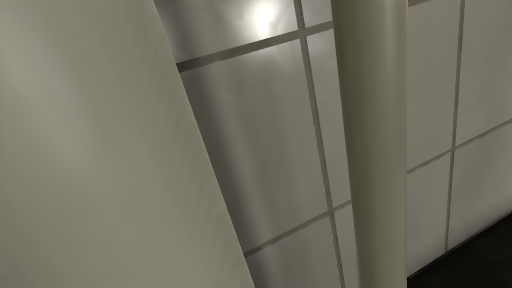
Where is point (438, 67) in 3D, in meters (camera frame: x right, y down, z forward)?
(0.156, -0.065, 0.215)

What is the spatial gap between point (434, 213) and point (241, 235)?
22.5cm

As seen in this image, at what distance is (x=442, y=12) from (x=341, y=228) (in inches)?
7.73

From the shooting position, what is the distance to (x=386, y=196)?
0.201 feet

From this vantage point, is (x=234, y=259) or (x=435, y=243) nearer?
(x=234, y=259)

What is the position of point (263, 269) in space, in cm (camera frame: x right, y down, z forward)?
(0.6, 10.4, 21.0)

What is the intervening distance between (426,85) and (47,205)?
0.259 meters

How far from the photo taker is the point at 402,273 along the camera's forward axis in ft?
0.238

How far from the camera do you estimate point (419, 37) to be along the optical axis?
0.199 metres

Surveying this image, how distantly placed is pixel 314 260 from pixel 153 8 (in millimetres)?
230

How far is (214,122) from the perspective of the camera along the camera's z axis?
15.9 cm

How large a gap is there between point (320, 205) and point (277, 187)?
0.048 meters

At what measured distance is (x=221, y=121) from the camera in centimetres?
16.0

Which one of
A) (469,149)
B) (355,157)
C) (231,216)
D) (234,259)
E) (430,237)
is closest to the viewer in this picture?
(355,157)

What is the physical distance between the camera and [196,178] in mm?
69

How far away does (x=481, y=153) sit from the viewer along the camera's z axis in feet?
0.908

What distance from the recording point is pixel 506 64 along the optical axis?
248 millimetres

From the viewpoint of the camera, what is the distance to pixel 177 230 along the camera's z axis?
0.062 metres

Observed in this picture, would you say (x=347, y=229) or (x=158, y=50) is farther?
(x=347, y=229)

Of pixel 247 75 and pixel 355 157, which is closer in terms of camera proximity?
pixel 355 157

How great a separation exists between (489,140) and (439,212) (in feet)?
0.311

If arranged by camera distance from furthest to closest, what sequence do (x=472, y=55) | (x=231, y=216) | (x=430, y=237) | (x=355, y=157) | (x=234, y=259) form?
(x=430, y=237) → (x=472, y=55) → (x=231, y=216) → (x=234, y=259) → (x=355, y=157)

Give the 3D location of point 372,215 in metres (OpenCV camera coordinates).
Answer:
(0.030, 0.018, 0.065)
